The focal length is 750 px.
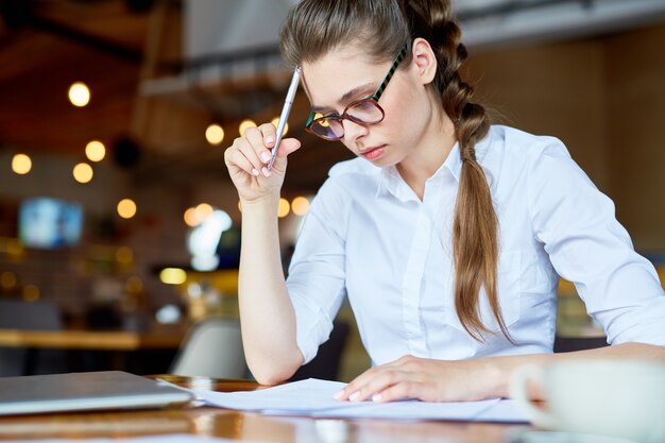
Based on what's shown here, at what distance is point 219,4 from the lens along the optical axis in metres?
7.76

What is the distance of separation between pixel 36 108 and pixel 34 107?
48 mm

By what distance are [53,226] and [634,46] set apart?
769 centimetres

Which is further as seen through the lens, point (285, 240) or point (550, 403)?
point (285, 240)

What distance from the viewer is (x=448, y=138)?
1.37 m

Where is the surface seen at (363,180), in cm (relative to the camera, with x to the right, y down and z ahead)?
(6, -8, 147)

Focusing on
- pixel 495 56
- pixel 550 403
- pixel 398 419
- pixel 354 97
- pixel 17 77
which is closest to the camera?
pixel 550 403

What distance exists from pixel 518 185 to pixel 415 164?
0.65ft

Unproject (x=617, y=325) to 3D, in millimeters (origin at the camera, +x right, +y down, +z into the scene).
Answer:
(393, 144, 1034)

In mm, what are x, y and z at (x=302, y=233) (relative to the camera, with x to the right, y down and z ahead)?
(-60, 23, 1483)

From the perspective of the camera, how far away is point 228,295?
6.03m

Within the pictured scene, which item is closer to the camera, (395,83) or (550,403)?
(550,403)

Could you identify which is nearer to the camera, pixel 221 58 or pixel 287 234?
pixel 221 58

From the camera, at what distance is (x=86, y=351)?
4012 millimetres

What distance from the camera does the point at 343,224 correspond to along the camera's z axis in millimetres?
1472

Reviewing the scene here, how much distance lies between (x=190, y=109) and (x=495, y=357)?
9.18 metres

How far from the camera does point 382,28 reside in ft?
4.00

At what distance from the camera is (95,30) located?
337 inches

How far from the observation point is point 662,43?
21.2 ft

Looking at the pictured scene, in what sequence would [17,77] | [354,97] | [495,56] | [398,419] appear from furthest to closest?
1. [17,77]
2. [495,56]
3. [354,97]
4. [398,419]

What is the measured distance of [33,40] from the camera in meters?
8.40

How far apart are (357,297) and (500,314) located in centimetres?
29

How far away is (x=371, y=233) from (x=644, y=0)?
15.3 ft
